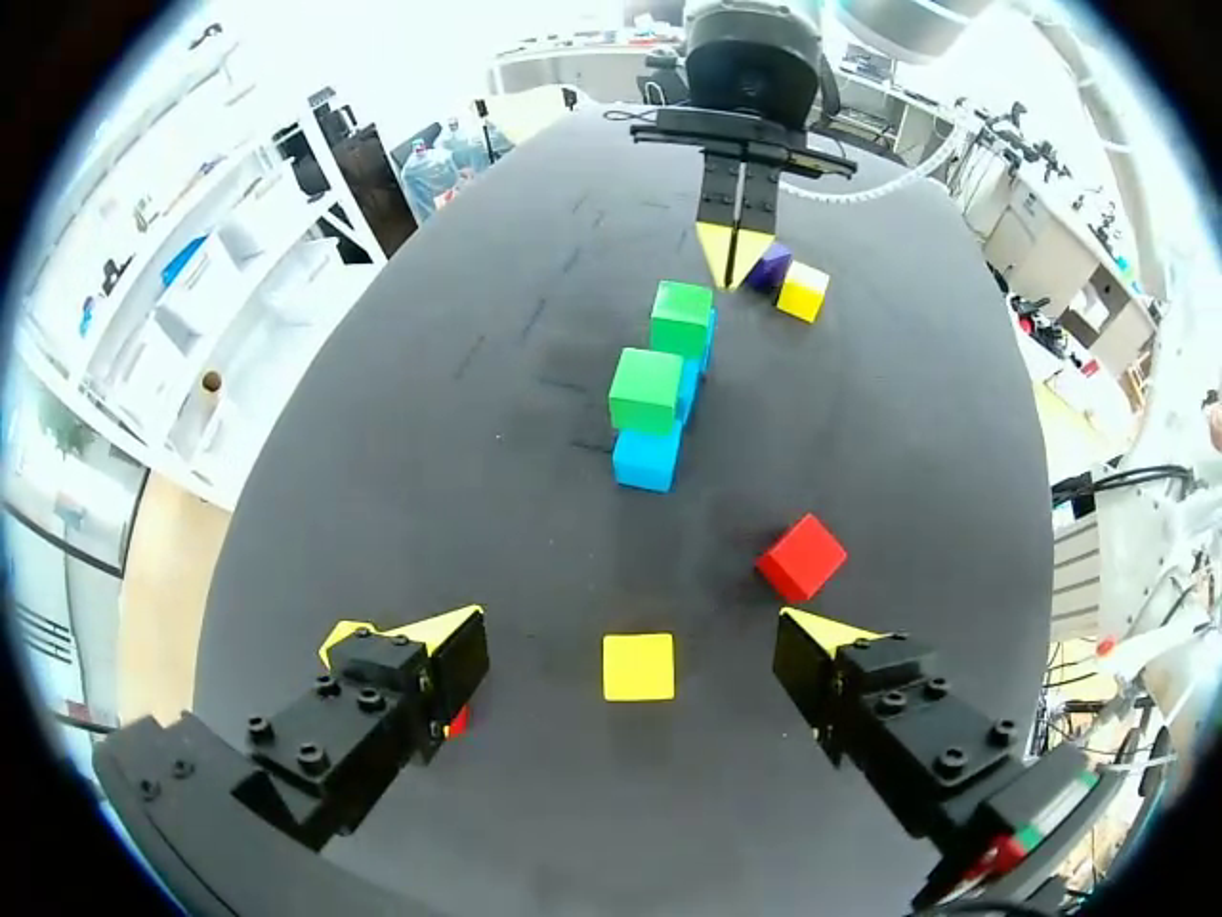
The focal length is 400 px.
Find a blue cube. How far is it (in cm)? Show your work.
Location: (642, 457)
Edge pixels: (616, 449), (676, 457)
Apparent size = √((676 - 616)² + (457 - 449)²) = 61 px
Real size ≈ 3.0 cm
Depth = focal length × real size / apparent size = 400 × 3.0 / 61 = 19.7 cm
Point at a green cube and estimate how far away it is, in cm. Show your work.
Location: (642, 400)
Edge pixels: (639, 430), (650, 352)
Apparent size = √((650 - 639)² + (430 - 352)²) = 79 px
Real size ≈ 3.8 cm
Depth = focal length × real size / apparent size = 400 × 3.8 / 79 = 19.2 cm
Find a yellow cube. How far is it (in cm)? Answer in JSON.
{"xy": [638, 660], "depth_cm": 16.2}
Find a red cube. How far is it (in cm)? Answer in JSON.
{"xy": [808, 553], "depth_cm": 17.6}
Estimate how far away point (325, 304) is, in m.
1.136
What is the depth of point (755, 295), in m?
0.282
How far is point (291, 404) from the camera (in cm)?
26.9
